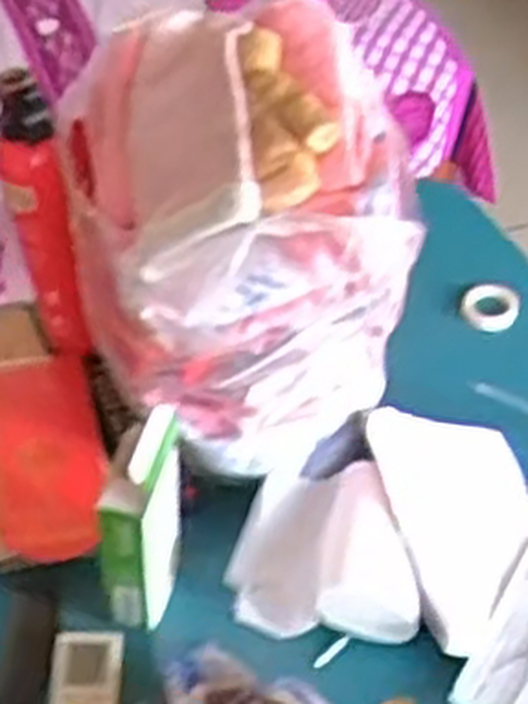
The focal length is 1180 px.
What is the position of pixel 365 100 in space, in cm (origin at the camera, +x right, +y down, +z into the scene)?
(6.8, -17.1, 86.6)

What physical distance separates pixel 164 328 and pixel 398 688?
12.35 inches

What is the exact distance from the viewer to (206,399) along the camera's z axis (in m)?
0.878

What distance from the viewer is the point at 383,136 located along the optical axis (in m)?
0.857

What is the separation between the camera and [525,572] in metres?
0.890

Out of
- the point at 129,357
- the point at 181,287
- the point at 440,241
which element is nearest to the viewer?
the point at 181,287

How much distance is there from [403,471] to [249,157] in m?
0.282

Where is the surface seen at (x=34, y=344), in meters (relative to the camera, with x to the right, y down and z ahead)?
(-0.204, -0.007, 1.045)

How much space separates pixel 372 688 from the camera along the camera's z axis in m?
0.850

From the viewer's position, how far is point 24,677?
2.847 ft

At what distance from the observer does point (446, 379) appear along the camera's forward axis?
1025 millimetres

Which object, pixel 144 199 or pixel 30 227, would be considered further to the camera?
pixel 30 227

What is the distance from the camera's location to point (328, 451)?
937 millimetres

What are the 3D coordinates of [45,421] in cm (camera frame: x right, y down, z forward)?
(-18.1, 5.7, 96.9)

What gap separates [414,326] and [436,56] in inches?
29.86

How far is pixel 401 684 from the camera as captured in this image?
0.847m

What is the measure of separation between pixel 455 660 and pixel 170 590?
0.214 metres

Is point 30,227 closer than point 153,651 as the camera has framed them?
No

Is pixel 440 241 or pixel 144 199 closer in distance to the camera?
pixel 144 199

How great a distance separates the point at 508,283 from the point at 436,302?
64 millimetres

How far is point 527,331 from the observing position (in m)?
1.079

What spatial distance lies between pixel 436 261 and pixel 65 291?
13.63 inches

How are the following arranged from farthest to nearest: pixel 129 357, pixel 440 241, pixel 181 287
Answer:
pixel 440 241, pixel 129 357, pixel 181 287
